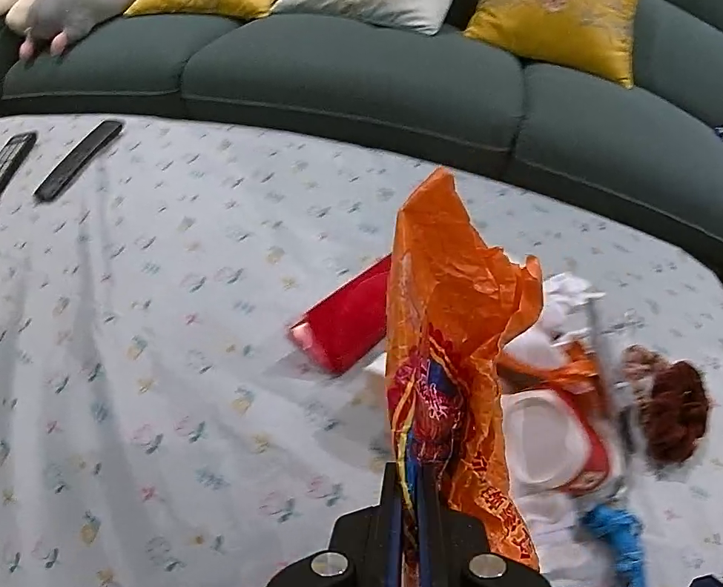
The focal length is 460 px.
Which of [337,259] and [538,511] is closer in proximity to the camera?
[538,511]

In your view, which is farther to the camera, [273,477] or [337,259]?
[337,259]

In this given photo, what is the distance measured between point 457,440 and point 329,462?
155 mm

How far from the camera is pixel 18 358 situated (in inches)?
11.40

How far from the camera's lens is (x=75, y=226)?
1.282 feet

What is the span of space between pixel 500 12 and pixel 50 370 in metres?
1.17

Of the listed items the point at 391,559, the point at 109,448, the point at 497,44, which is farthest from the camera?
the point at 497,44

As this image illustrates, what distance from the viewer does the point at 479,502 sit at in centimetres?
12.7

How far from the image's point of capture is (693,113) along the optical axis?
3.270 feet

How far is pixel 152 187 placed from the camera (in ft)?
1.42

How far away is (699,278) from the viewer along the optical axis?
433 millimetres

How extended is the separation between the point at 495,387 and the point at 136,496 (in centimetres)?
22.9

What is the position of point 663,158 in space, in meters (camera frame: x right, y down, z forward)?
(0.594, -0.297, 0.751)

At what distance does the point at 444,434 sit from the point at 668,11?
4.882ft

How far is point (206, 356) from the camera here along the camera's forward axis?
1.015 ft

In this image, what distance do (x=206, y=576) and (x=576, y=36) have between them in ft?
4.01

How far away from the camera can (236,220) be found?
16.00 inches

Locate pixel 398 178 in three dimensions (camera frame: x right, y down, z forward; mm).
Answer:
(37, -123, 472)

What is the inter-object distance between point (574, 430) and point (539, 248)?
0.24 meters

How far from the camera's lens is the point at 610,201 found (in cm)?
78.6

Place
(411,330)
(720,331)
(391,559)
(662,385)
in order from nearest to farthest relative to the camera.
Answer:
(391,559) < (411,330) < (662,385) < (720,331)

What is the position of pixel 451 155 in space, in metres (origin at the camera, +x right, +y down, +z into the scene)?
(0.164, -0.267, 0.833)

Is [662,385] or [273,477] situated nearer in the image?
[273,477]
